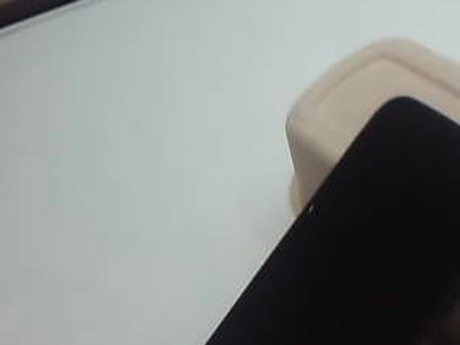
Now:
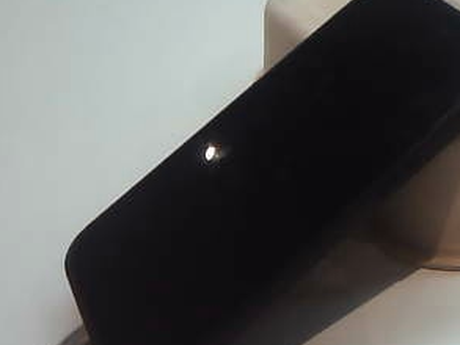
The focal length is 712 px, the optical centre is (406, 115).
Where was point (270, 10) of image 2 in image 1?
[292, 133]
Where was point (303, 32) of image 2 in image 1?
[329, 156]
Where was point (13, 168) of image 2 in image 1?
[91, 322]
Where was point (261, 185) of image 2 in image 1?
[319, 340]
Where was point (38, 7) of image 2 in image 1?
[74, 136]
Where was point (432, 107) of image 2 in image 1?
[459, 241]
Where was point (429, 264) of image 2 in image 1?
out of view
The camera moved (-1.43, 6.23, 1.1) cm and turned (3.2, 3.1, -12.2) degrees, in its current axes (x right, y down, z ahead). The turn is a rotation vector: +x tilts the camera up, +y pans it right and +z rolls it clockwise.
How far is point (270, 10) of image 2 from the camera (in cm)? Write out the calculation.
In image 1: (292, 133)
Lens distortion: small
With the camera's turn undone = (292, 133) rotated by (-3.2, -3.1, 12.2) degrees = (247, 144)
Shift in y = 144 - 10 = 134 px
Pixels from centre = 144 - 115 = 29 px
Depth = (focal length * move down - pixels from centre * move ahead) / shift = (712 * 6.23 - 29 * 1.1) / 134 = (4435.76 - 31.9) / 134 = 4403.86 / 134 = 32.9 cm
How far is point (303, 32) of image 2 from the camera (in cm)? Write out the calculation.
In image 1: (329, 156)
Lens distortion: small
With the camera's turn undone = (329, 156) rotated by (-3.2, -3.1, 12.2) degrees = (278, 175)
Shift in y = 175 - 32 = 143 px
Pixels from centre = 175 - 115 = 60 px
Depth = (focal length * move down - pixels from centre * move ahead) / shift = (712 * 6.23 - 60 * 1.1) / 143 = (4435.76 - 66) / 143 = 4369.76 / 143 = 30.6 cm
